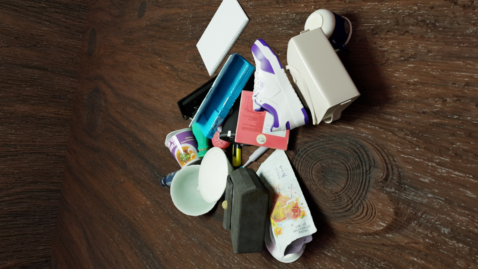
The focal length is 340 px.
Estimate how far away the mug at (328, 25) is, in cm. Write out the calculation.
Endpoints: (310, 14), (349, 40)
Real span ≈ 10.9 cm
Apparent span = sqrt((349 - 310)^2 + (40 - 14)^2) = 47 px
Depth = focal length * real span / apparent span = 340 * 10.9 / 47 = 78.9 cm
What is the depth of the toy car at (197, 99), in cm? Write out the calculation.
Endpoints: (176, 103), (216, 76)
Real span ≈ 16.0 cm
Apparent span = sqrt((216 - 176)^2 + (103 - 76)^2) = 48 px
Depth = focal length * real span / apparent span = 340 * 16.0 / 48 = 113.3 cm
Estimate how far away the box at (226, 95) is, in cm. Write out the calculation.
Endpoints: (244, 58), (201, 131)
Real span ≈ 24.2 cm
Apparent span = sqrt((244 - 201)^2 + (131 - 58)^2) = 85 px
Depth = focal length * real span / apparent span = 340 * 24.2 / 85 = 96.8 cm
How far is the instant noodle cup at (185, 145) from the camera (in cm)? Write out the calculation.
Endpoints: (176, 130), (185, 166)
Real span ≈ 13.2 cm
Apparent span = sqrt((185 - 176)^2 + (166 - 130)^2) = 37 px
Depth = focal length * real span / apparent span = 340 * 13.2 / 37 = 121.3 cm
